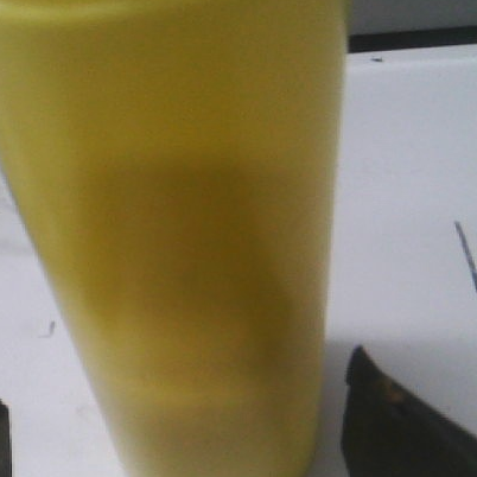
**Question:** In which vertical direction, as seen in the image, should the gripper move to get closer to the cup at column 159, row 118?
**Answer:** up

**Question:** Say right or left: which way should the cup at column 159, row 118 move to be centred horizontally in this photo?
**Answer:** right

